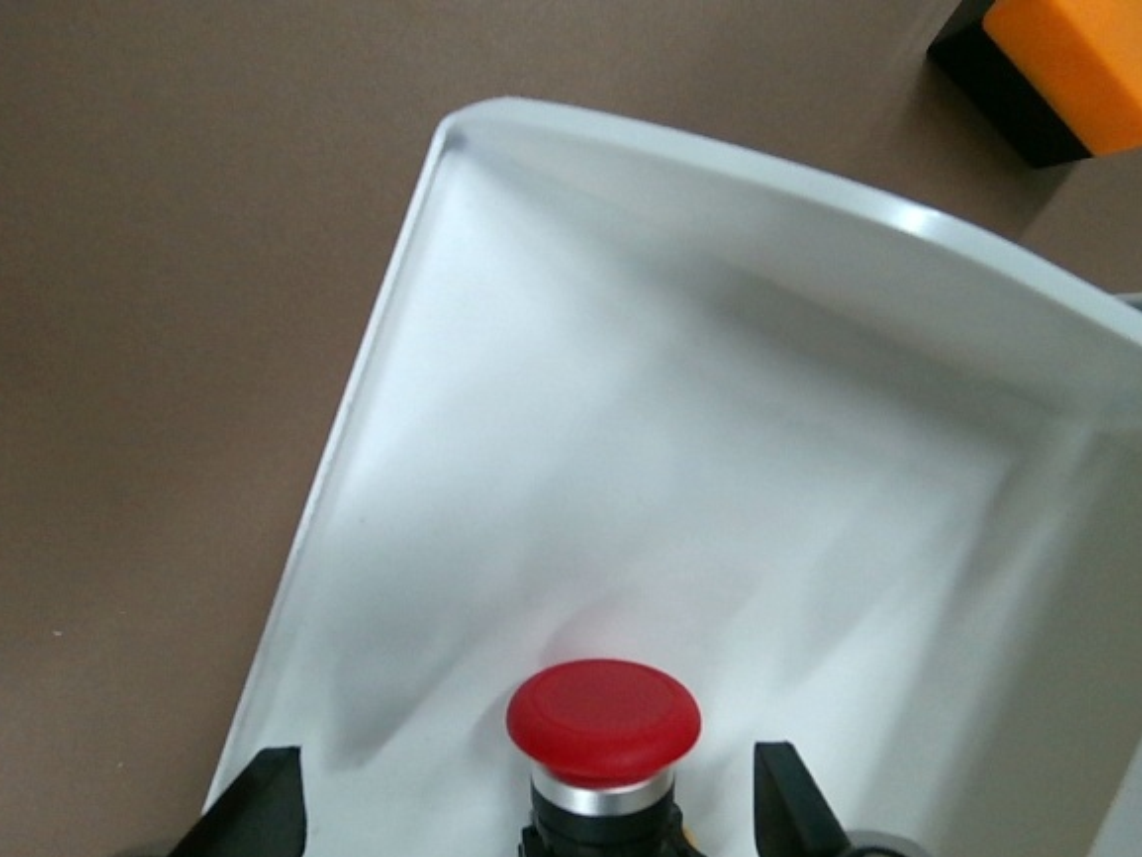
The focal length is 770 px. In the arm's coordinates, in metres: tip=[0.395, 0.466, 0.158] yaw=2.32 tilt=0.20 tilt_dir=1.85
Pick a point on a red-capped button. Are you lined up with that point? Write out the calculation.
Red-capped button: pixel (604, 719)
Going straight down, the gripper lands at: (527, 756)
Offset right in the picture ~ 0.014 m
Offset up in the picture ~ 0.015 m
Picture right, in the arm's axes = (cos(yaw), sin(yaw)) = (cos(2.32), sin(2.32)) = (-0.681, 0.732)
Picture up, in the arm's axes = (-sin(yaw), cos(yaw)) = (-0.732, -0.681)
Move = offset right * picture right + offset up * picture up = 0.014 * (-0.681, 0.732) + 0.015 * (-0.732, -0.681) = (-0.021, 0.000) m
Goal = tip + move = (0.395, 0.466) + (-0.021, 0.000) = (0.374, 0.466) m
Length of the move = sqrt((-0.021)**2 + 0.000**2) = 0.021 m
Lined up (within 0.02 m)? 0.021 >= 0.02, so no
